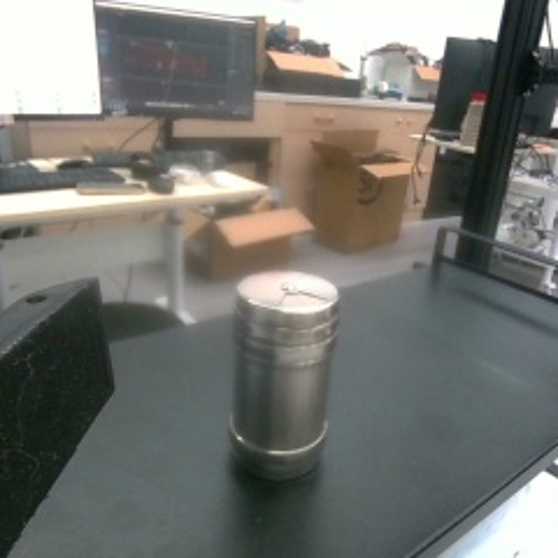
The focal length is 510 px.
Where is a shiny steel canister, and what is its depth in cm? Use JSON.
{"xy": [287, 298], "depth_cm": 18.8}
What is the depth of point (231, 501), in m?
0.20
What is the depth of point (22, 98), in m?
1.34
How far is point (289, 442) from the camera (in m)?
0.20
